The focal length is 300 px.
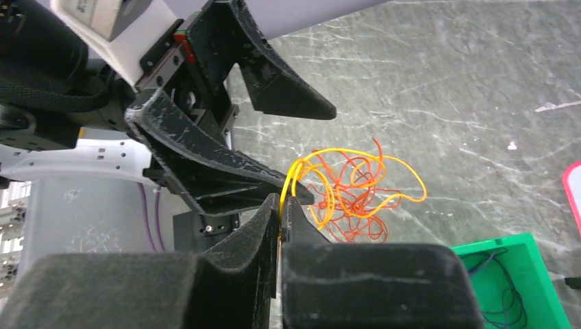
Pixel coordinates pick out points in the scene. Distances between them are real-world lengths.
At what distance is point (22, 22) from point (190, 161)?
0.112 metres

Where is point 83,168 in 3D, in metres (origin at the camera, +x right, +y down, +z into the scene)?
(-0.282, 0.008, 0.391)

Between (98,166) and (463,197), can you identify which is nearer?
(98,166)

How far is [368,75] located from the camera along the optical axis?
0.523 metres

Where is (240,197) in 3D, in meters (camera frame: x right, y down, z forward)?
(-0.039, 0.025, 0.211)

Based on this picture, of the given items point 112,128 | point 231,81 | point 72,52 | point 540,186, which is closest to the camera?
point 72,52

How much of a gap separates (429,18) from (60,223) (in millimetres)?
825

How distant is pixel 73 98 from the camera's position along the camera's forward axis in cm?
18.9

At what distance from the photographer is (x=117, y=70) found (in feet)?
0.515

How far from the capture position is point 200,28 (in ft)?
0.618

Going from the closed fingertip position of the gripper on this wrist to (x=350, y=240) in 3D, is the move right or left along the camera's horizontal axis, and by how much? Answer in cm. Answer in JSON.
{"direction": "right", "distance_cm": 8.8}

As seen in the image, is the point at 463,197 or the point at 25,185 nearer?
the point at 463,197

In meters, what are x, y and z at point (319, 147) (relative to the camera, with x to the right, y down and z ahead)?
(0.041, -0.026, 0.509)

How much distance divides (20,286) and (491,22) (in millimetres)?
630

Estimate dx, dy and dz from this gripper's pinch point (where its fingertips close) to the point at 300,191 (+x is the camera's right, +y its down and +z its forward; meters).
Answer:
(0.009, 0.000, 0.048)

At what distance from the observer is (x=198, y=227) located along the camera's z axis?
0.517 metres

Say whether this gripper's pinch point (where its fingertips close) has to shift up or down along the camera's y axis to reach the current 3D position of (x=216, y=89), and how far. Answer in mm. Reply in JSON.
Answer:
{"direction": "up", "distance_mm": 72}

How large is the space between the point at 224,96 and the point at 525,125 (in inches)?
17.27

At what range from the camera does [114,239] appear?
563mm

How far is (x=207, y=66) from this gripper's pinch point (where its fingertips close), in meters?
0.112

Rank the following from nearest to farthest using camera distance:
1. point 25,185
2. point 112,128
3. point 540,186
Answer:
1. point 112,128
2. point 540,186
3. point 25,185

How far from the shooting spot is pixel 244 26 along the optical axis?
211 mm

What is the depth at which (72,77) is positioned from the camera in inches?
7.36

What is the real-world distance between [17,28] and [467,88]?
52.7 centimetres

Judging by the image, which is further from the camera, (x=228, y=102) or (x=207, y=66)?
(x=228, y=102)

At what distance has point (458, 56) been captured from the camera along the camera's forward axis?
19.24 inches

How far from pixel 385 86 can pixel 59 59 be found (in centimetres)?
44.9
